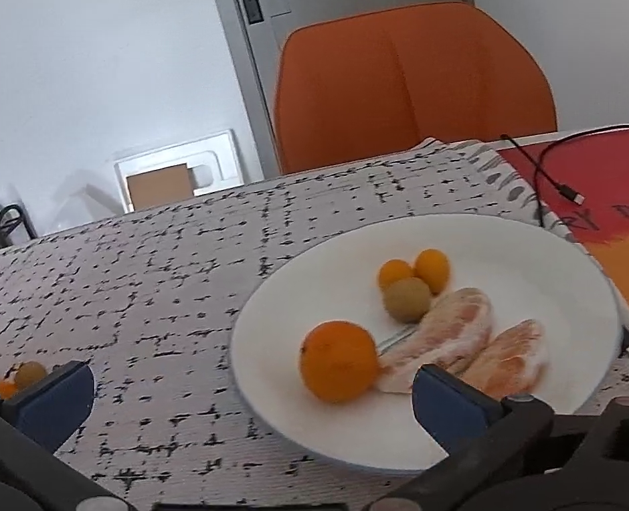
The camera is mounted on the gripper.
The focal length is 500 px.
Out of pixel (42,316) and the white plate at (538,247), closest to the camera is the white plate at (538,247).
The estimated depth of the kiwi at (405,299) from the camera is 0.287 m.
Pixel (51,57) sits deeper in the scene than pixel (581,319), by 1.317 m.
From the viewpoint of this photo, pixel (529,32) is 1.238 m away.
